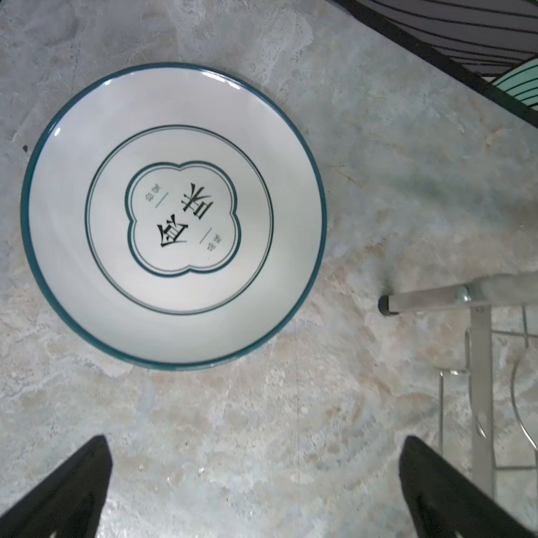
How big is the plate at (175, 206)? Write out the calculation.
Real size ≈ 19.8 cm
Opposite edges: (173, 63), (173, 369)
Apparent size = 369 - 63 = 306 px
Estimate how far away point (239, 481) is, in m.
0.21
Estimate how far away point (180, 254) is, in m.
0.22
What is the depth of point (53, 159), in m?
0.20
